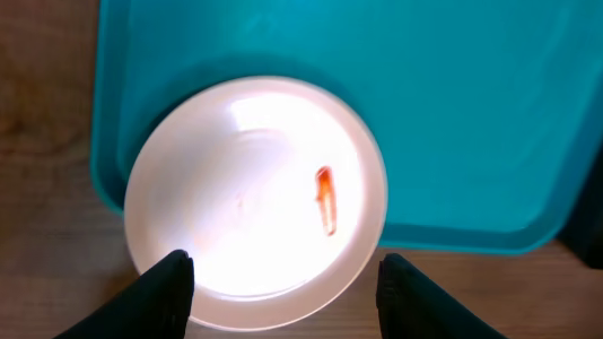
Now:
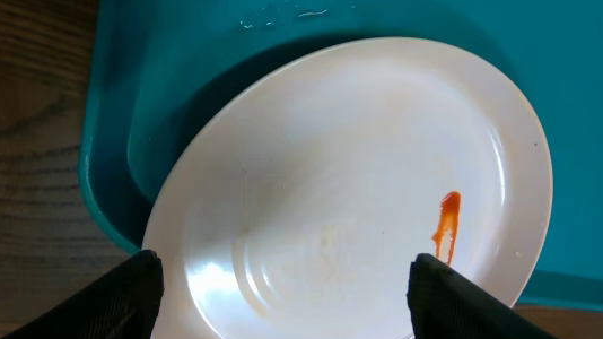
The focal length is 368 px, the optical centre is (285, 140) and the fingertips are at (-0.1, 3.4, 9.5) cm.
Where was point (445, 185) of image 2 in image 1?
[318, 164]
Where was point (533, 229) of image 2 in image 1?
[378, 191]
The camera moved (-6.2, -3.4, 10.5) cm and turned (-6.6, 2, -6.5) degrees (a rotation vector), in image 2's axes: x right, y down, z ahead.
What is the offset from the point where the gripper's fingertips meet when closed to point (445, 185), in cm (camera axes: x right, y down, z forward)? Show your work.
In image 1: (318, 164)
Lens distortion: small
Corrected for the turn = (318, 164) rotated by (6.6, -2, 6.5) degrees = (305, 124)
Disparity in x = 305 - 445 = -140 px
Pixels from centre = 305 - 285 = 20 px
Depth = (focal length * move right - pixels from centre * move ahead) / disparity = (368 * (-6.2) - 20 * 10.5) / (-140) = (-2281.6 - 210) / (-140) = -2491.6 / (-140) = 17.8 cm
Right of the camera = (x - centre x) * depth / focal length = (445 - 285) * 17.8 / 368 = 7.7 cm
Down from the camera = (y - centre y) * depth / focal length = (185 - 140) * 17.8 / 368 = 2.2 cm
Offset = (right, down, depth) - fingertips = (7.7, 2.2, 17.8) - (-0.1, 3.4, 9.5) = (7.8, -1.2, 8.3) cm
If I closed now, would that point be between the fingertips? no
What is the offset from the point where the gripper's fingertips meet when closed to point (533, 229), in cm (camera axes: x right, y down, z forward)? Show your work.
In image 1: (378, 191)
Lens distortion: small
Corrected for the turn = (378, 191) rotated by (6.6, -2, 6.5) degrees = (360, 157)
Disparity in x = 360 - 533 = -173 px
Pixels from centre = 360 - 285 = 75 px
Depth = (focal length * move right - pixels from centre * move ahead) / disparity = (368 * (-6.2) - 75 * 10.5) / (-173) = (-2281.6 - 787.5) / (-173) = -3069.1 / (-173) = 17.7 cm
Right of the camera ~ 12.1 cm
Down from the camera ~ 4.4 cm
Offset = (right, down, depth) - fingertips = (12.1, 4.4, 17.7) - (-0.1, 3.4, 9.5) = (12.2, 1.0, 8.2) cm
If I closed now, would that point be between the fingertips? no
